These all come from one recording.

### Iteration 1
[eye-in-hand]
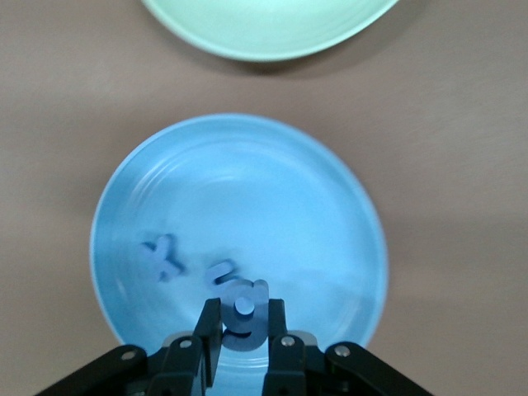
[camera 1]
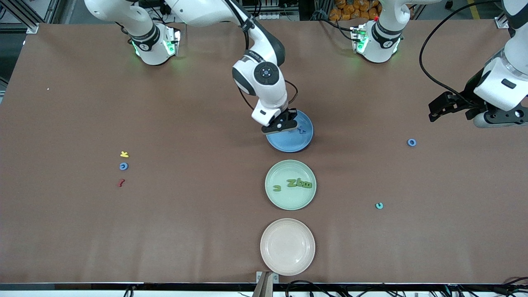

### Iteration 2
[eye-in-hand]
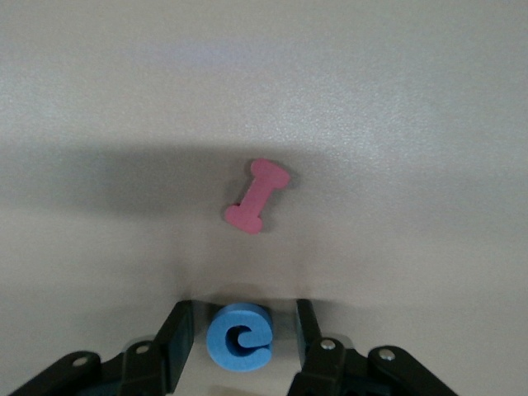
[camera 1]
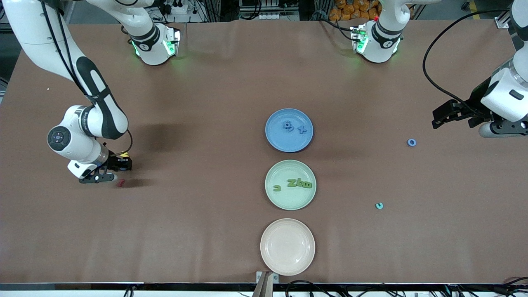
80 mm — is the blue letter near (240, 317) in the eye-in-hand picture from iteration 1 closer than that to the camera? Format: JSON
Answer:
{"answer": false}
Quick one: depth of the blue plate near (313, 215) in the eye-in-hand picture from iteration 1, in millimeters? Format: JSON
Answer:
{"answer_mm": 219}
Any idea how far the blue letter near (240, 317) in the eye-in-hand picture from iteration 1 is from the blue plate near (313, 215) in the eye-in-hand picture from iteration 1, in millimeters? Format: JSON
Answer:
{"answer_mm": 97}
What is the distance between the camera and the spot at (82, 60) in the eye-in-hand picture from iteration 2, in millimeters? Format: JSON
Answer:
{"answer_mm": 134}
